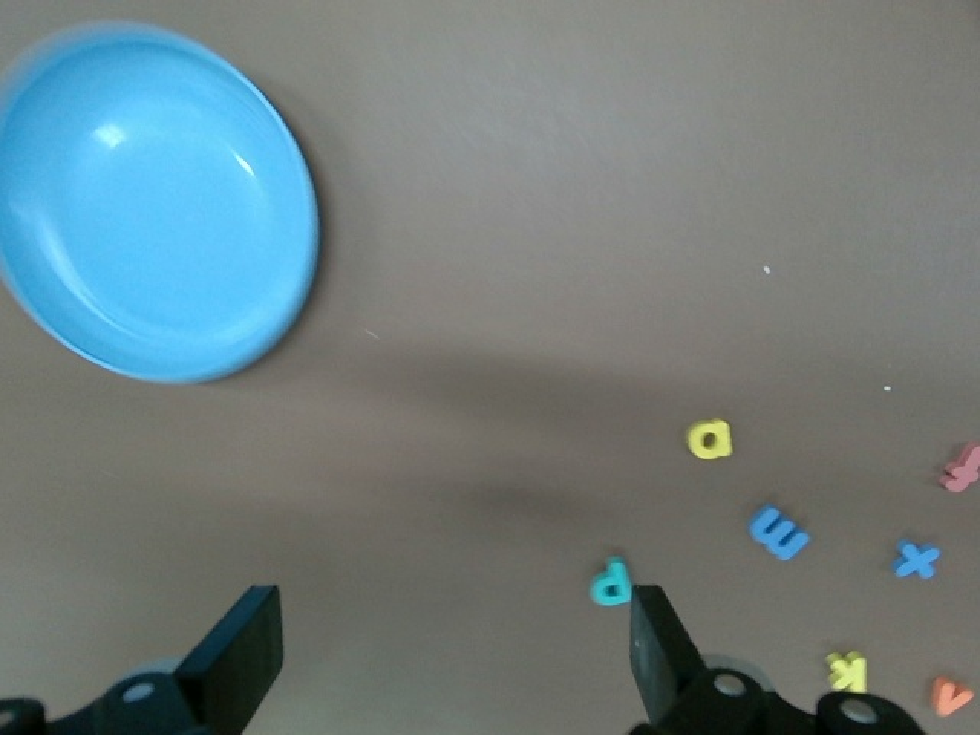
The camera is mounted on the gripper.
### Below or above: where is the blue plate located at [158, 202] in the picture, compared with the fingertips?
above

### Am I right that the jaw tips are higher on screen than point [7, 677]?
yes

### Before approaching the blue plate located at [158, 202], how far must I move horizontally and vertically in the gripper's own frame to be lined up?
left: 19.5cm; up: 14.9cm

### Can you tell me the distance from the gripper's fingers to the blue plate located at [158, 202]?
about 32.2cm

